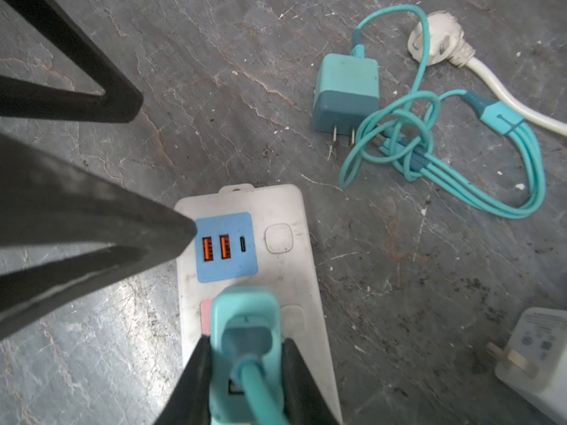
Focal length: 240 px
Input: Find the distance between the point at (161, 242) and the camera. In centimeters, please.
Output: 6.4 centimeters
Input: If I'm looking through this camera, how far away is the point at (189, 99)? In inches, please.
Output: 7.1 inches
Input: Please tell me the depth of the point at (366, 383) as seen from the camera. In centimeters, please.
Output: 15.9 centimeters
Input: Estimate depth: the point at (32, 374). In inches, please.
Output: 5.0 inches
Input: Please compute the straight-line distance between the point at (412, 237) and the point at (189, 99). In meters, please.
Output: 0.193 meters
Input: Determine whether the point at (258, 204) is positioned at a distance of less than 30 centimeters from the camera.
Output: Yes
